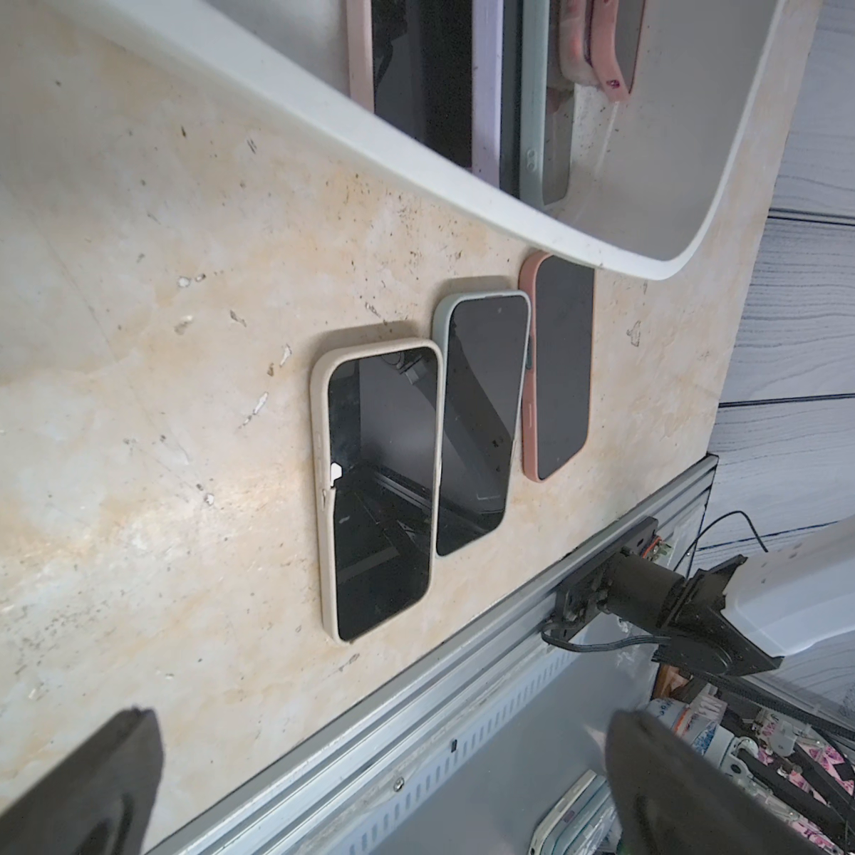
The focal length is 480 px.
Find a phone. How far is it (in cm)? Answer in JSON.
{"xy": [477, 322], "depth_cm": 25.7}
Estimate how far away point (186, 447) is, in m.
0.184
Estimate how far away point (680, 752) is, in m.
0.074
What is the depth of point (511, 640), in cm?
40.4
